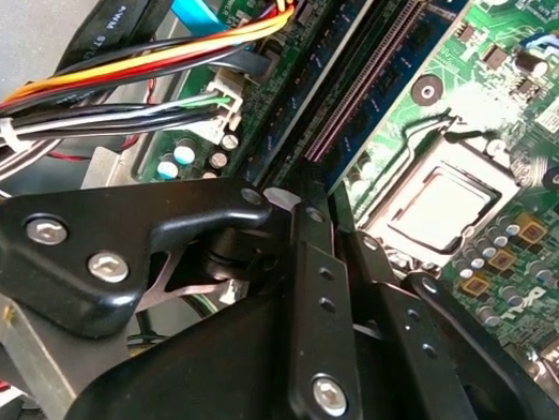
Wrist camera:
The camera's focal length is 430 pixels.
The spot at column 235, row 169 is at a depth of 167 millimeters.
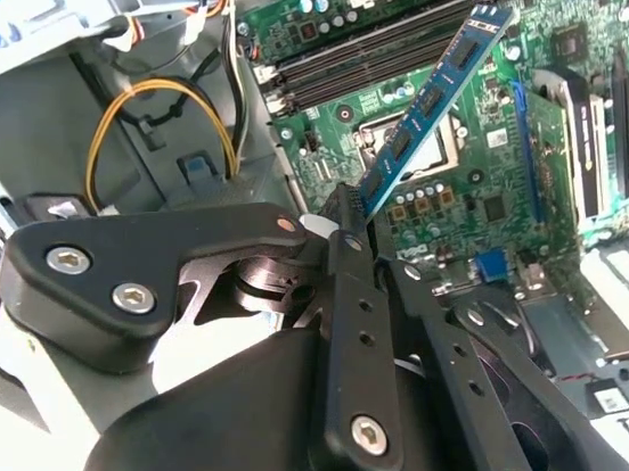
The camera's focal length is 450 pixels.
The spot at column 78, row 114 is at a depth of 289 millimeters.
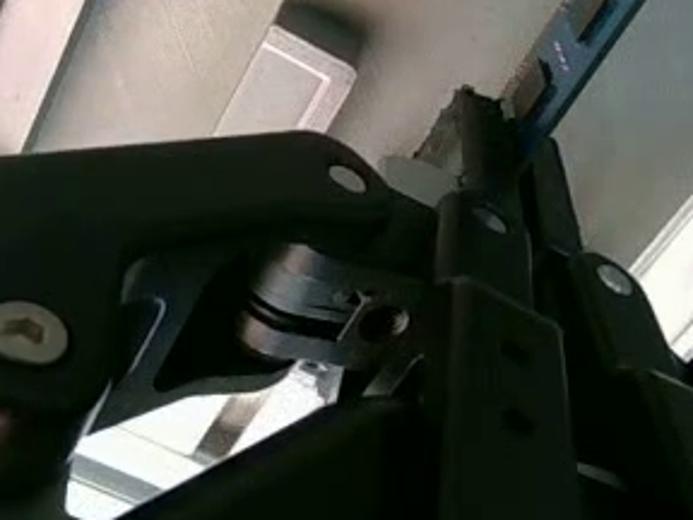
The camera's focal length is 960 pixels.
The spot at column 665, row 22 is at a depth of 172 millimeters.
